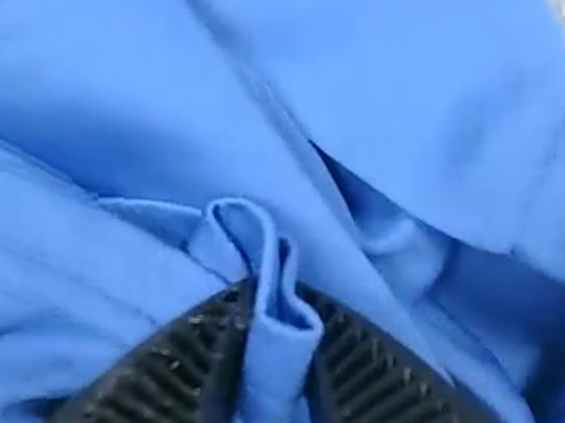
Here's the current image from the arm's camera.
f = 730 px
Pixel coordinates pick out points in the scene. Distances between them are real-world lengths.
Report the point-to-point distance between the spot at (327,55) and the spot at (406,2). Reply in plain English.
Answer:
It's about 1.9 centimetres.
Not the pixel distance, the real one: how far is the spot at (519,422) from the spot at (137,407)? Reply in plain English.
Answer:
Straight line: 8.6 centimetres.
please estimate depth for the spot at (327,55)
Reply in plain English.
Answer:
I'd say 13.9 centimetres.
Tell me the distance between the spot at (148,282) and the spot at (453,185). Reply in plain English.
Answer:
About 6.0 centimetres, straight-line.
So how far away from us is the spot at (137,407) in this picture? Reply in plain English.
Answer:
Roughly 10.0 centimetres.
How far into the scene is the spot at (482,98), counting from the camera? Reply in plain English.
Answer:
Around 14.5 centimetres.
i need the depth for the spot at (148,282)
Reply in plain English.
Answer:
Roughly 13.0 centimetres.
